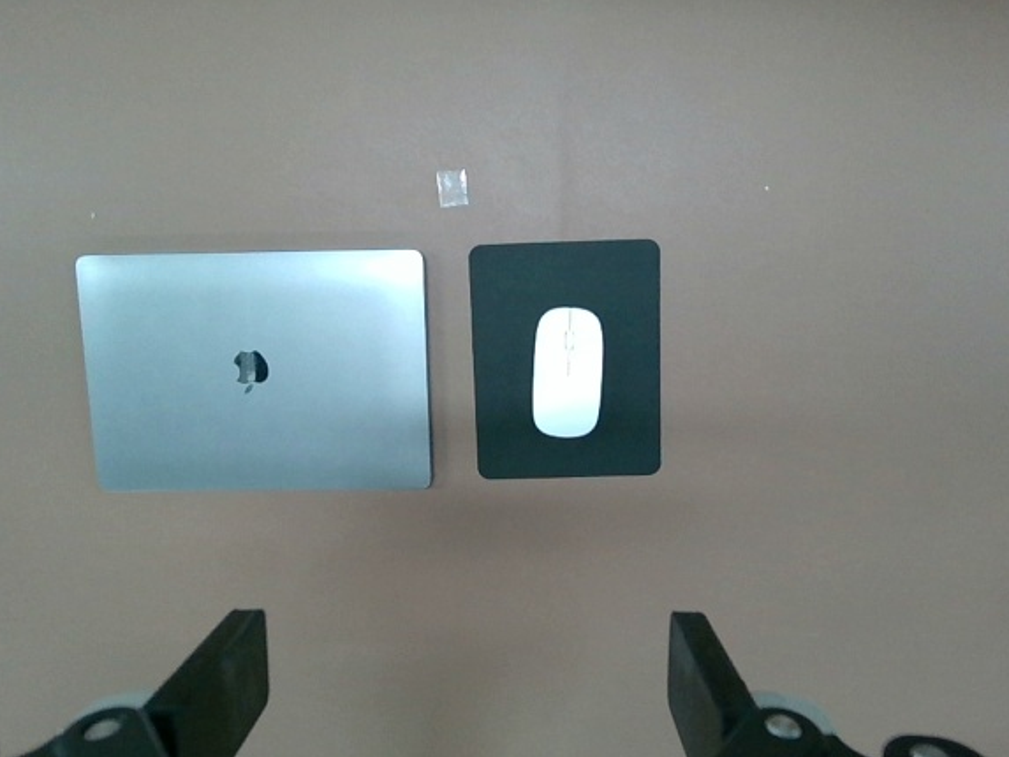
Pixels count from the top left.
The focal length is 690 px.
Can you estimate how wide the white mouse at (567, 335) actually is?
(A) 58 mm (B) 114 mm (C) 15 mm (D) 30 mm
A

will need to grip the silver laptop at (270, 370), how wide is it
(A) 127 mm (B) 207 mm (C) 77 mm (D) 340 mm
B

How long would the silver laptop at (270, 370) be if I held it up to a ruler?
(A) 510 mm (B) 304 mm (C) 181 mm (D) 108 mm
B

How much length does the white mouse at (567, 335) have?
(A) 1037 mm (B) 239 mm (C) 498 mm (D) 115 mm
D

